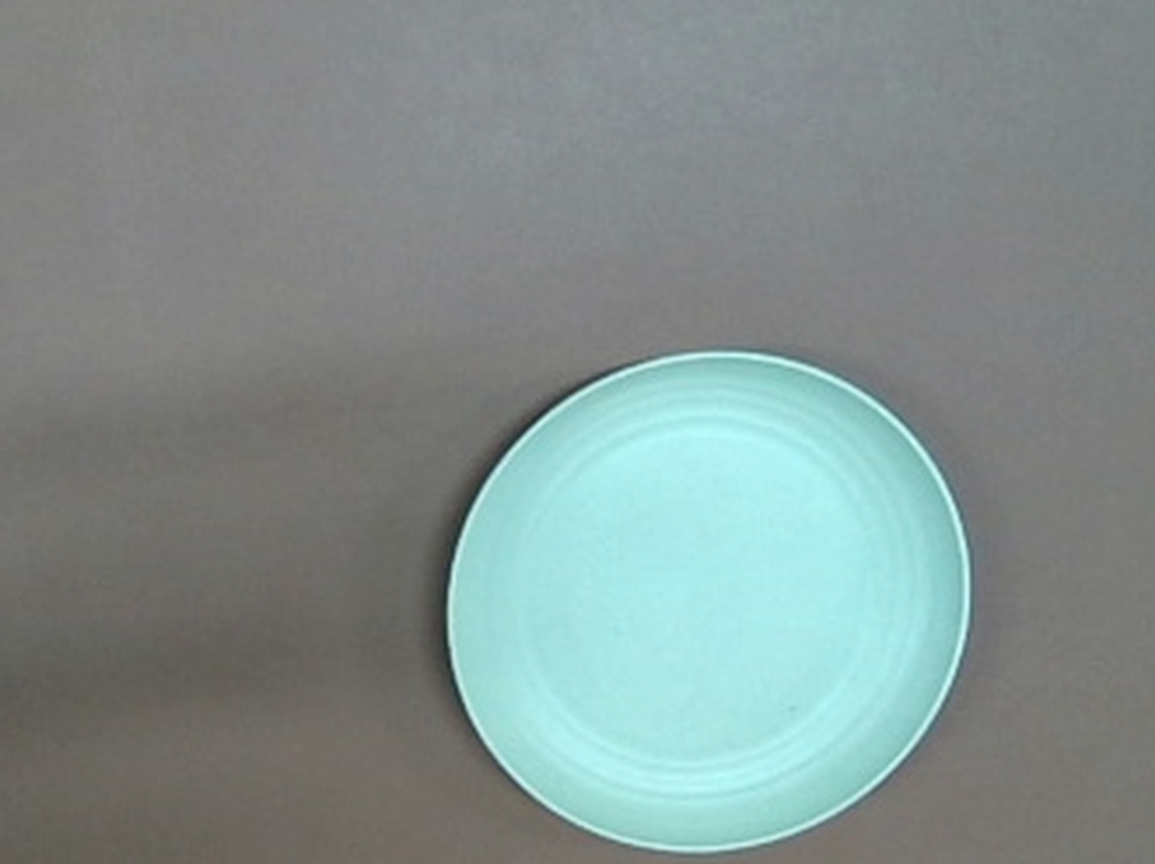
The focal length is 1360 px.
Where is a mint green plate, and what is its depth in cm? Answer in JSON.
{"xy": [708, 582], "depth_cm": 59.5}
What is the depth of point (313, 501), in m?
0.594
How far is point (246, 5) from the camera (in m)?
0.542
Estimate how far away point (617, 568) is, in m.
0.593
